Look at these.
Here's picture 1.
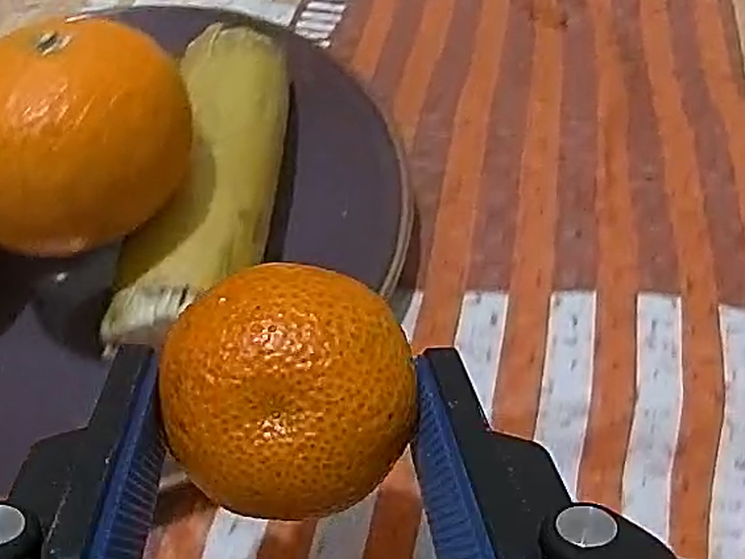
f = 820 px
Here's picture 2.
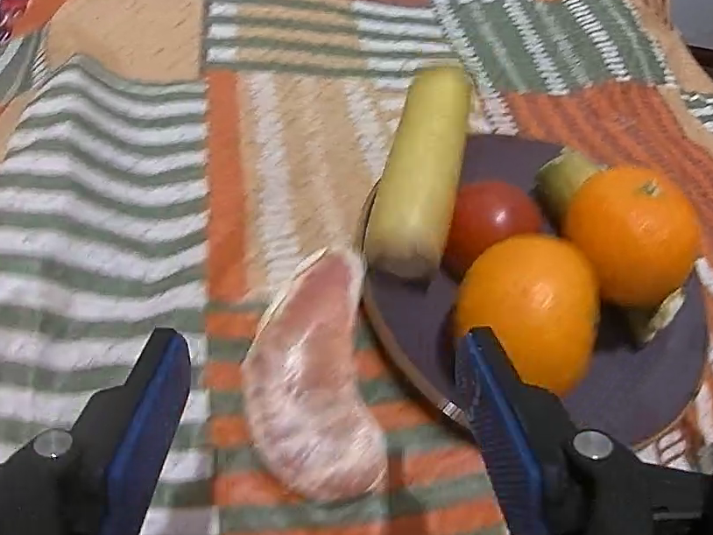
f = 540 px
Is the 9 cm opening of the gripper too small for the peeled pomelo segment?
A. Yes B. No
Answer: B.
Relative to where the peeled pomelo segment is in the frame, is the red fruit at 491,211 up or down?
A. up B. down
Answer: A.
